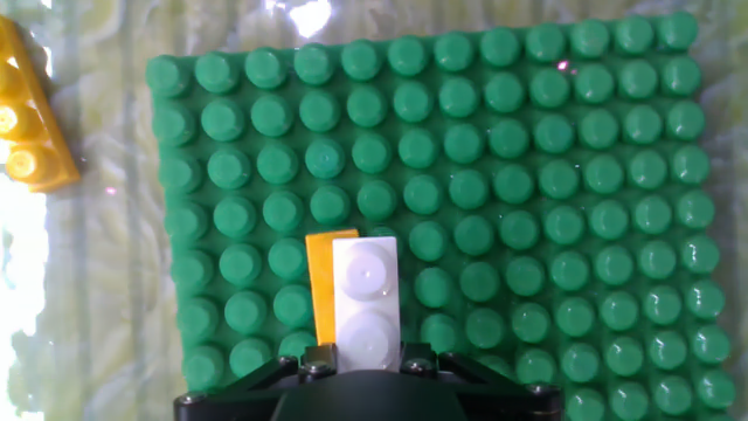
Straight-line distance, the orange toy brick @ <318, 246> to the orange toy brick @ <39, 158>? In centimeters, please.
Somewhere around 21.0 cm.
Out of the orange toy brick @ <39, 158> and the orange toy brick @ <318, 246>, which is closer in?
The orange toy brick @ <318, 246> is closer to the camera.
